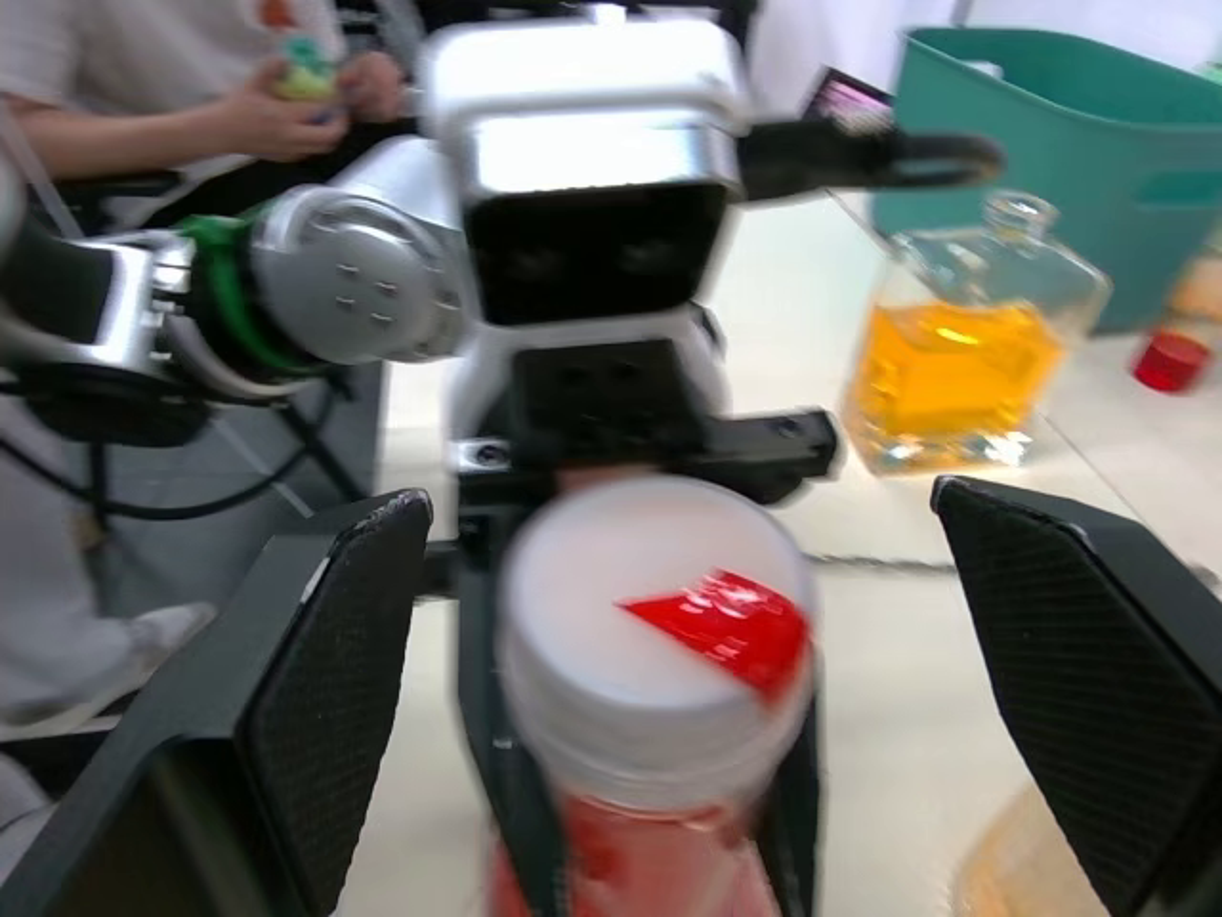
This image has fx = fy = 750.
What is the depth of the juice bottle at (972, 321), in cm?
35.7
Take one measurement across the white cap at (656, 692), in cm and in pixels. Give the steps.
Physical span ≈ 4.0 cm
Opposite edges: (656, 476), (656, 810)
Span in pixels = 810 - 476 = 334 px
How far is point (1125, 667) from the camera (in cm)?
6.6
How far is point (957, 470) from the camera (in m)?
0.405
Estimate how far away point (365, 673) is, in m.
0.079
